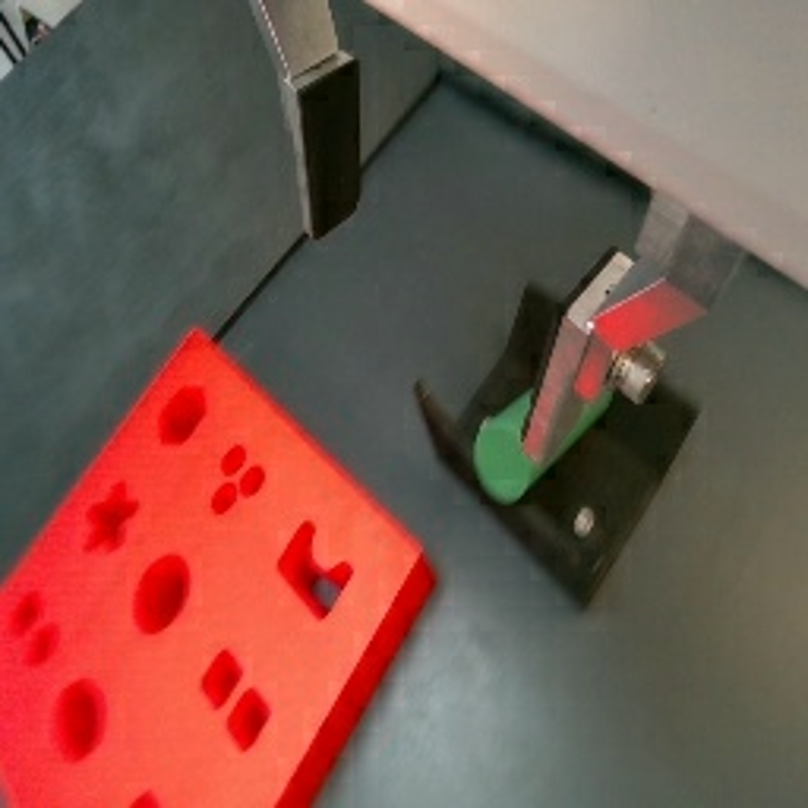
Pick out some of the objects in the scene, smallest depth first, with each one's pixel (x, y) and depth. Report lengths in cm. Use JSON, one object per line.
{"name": "green cylinder", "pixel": [503, 468], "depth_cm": 25.1}
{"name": "red shape sorting board", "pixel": [216, 604], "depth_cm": 29.4}
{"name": "black plastic holder", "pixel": [576, 522], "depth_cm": 29.5}

